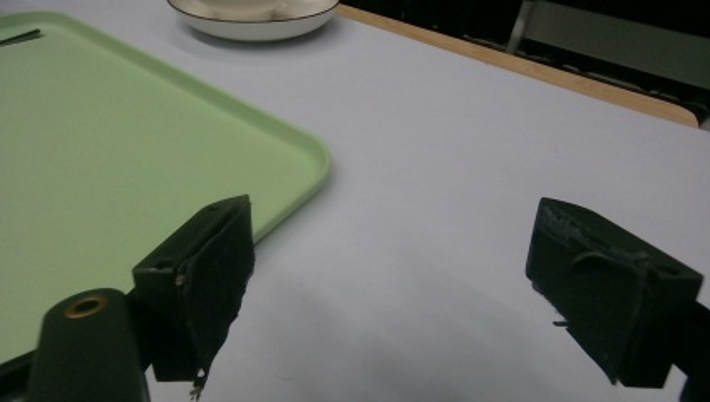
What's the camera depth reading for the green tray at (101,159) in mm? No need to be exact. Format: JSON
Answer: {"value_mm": 226}
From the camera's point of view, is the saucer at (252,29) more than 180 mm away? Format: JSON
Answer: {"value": true}
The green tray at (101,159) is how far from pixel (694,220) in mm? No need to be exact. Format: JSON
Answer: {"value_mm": 371}
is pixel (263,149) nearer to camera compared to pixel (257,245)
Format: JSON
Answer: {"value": false}
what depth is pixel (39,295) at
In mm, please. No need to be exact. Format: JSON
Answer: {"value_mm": 160}
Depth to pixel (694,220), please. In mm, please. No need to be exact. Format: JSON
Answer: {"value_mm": 224}
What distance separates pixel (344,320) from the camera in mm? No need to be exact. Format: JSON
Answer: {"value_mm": 163}
